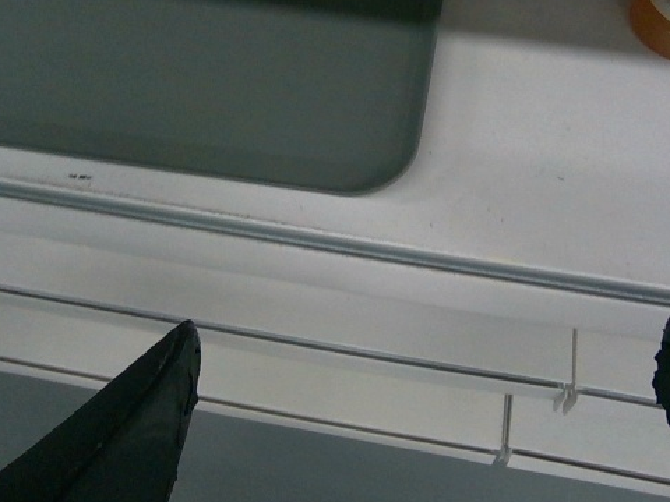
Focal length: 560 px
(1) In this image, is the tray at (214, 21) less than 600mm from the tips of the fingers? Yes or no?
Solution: Yes
